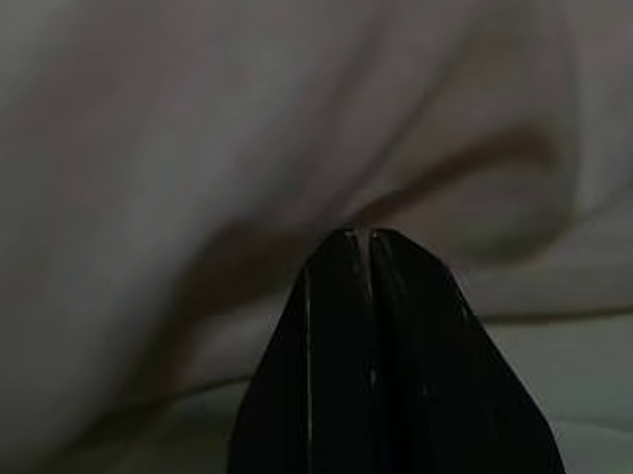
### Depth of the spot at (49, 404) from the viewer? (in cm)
8.6

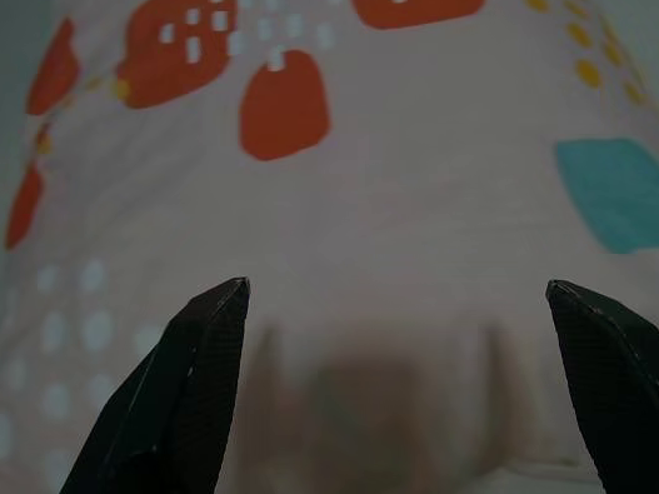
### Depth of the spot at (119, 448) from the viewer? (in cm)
6.7

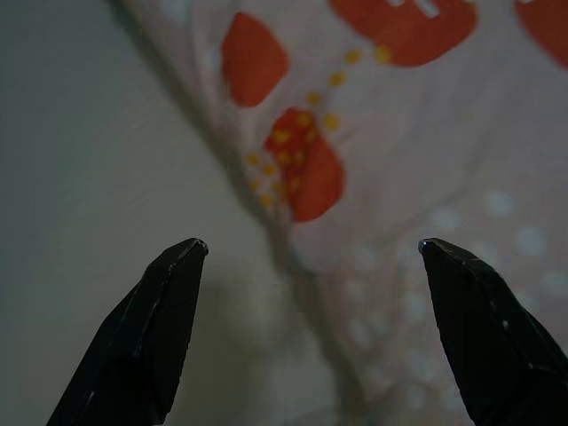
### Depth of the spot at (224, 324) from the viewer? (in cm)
30.8

